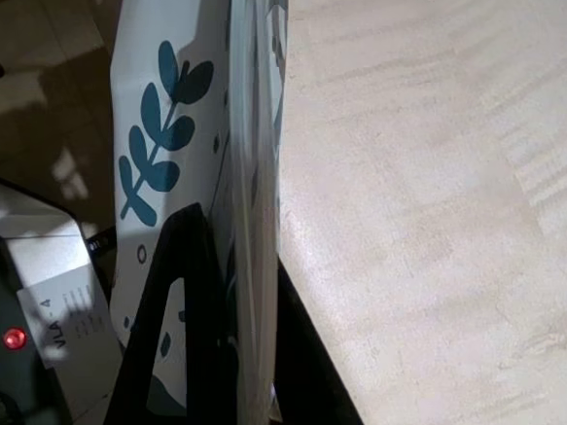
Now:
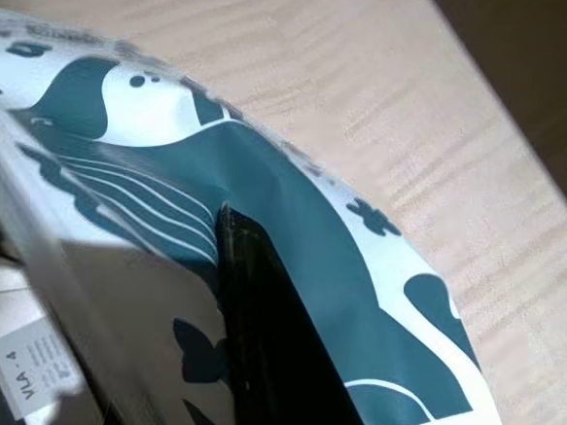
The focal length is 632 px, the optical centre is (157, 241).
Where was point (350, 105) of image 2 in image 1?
[494, 82]
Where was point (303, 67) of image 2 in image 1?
[446, 34]
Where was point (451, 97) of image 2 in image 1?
out of view
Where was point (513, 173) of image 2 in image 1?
out of view
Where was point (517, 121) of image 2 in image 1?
out of view
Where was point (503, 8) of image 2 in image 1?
out of view
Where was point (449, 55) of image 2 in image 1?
out of view
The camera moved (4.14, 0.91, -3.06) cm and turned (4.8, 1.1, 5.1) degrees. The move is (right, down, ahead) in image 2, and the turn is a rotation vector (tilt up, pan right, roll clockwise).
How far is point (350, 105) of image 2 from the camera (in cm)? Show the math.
In image 1: (494, 82)
Lens distortion: small
With the camera's turn undone = (494, 82) rotated by (-4.8, -1.1, -5.1) degrees = (460, 111)
Shift in x = 460 - 350 = 110 px
Pixels from centre = 460 - 157 = 303 px
Depth = (focal length × move right - pixels from centre × move ahead) / shift = (632 × 4.14 - 303 × (-3.06)) / 110 = (2616.48 - (-927.18)) / 110 = 3543.66 / 110 = 32.2 cm
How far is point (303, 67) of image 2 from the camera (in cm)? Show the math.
In image 1: (446, 34)
Lens distortion: small
With the camera's turn undone = (446, 34) rotated by (-4.8, -1.1, -5.1) degrees = (408, 69)
Shift in x = 408 - 303 = 105 px
Pixels from centre = 408 - 157 = 251 px
Depth = (focal length × move right - pixels from centre × move ahead) / shift = (632 × 4.14 - 251 × (-3.06)) / 105 = (2616.48 - (-768.06)) / 105 = 3384.54 / 105 = 32.2 cm
